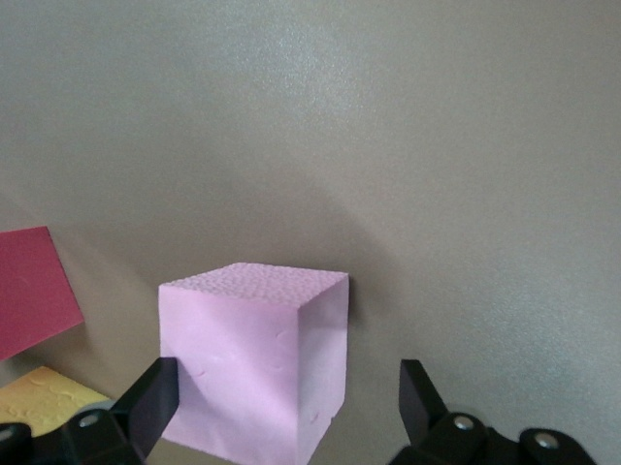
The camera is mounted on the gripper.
Which of the two, point x=227, y=43 or point x=305, y=342, is further from the camera?
A. point x=305, y=342 B. point x=227, y=43
Answer: B.
Let me check the distance from point x=305, y=342 to point x=381, y=419.
A. 9.3 cm B. 14.7 cm
Answer: A.
Point x=381, y=419 is how far from the camera?
A. 19.7 cm B. 10.0 cm
Answer: A.
How far away does point x=532, y=385 sit from the point where this was shot?
A. 18.4 cm B. 4.0 cm C. 11.1 cm D. 6.7 cm
Answer: A.
Quick one: depth of point x=92, y=198?
A. 20.3 cm B. 10.5 cm
Answer: A.
